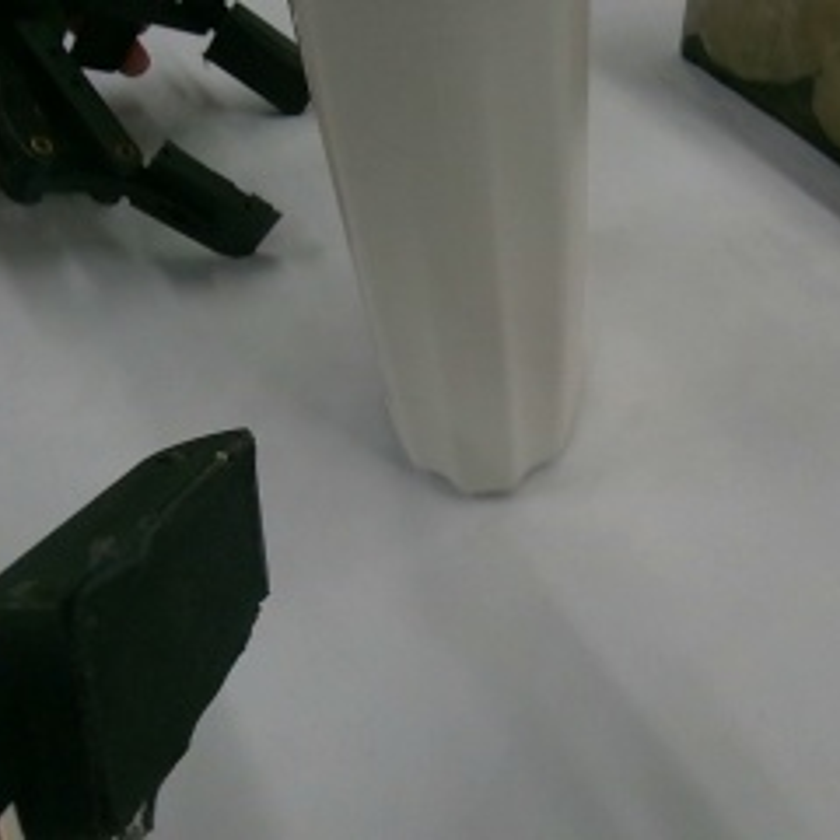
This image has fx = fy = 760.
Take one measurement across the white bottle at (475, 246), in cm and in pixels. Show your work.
Actual size ≈ 4.8 cm
Endpoints: (351, 246), (582, 246)
Size in pixels = 582 − 351 = 231 px
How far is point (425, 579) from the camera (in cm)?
18.8
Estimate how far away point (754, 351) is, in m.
0.23
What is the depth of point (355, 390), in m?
0.22
